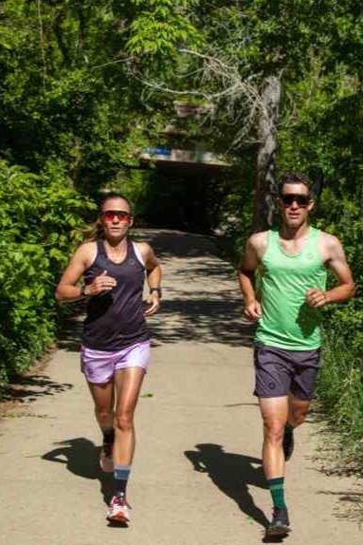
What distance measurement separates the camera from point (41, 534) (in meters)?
5.45

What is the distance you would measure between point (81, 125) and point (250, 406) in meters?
5.14

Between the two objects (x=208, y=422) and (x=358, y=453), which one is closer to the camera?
(x=358, y=453)

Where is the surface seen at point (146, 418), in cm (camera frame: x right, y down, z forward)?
(-30, 125, 871)

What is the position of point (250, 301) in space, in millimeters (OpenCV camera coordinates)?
(405, 169, 5907)

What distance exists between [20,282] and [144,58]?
4.41 meters

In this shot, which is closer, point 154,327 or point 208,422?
point 208,422

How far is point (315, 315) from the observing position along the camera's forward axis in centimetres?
581

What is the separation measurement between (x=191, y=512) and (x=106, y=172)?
11.1 metres

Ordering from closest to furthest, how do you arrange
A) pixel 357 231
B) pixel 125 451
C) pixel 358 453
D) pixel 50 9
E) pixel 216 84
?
pixel 125 451 < pixel 358 453 < pixel 357 231 < pixel 50 9 < pixel 216 84

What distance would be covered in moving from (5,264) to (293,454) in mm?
2559

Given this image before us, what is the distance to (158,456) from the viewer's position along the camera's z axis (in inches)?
290

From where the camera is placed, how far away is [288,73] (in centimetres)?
1816

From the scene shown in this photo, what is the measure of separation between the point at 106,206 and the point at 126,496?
1.79 metres

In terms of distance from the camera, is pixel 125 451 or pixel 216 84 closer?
pixel 125 451

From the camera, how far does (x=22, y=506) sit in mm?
5957

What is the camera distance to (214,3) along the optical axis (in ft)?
42.6

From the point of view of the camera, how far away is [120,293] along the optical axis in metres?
5.95

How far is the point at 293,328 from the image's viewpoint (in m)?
5.74

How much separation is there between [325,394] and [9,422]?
2828 millimetres

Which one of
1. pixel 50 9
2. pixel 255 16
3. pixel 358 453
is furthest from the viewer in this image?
pixel 50 9

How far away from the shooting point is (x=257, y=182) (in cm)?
2101

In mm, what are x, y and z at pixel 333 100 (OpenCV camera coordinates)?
(2402, -2725, 15980)
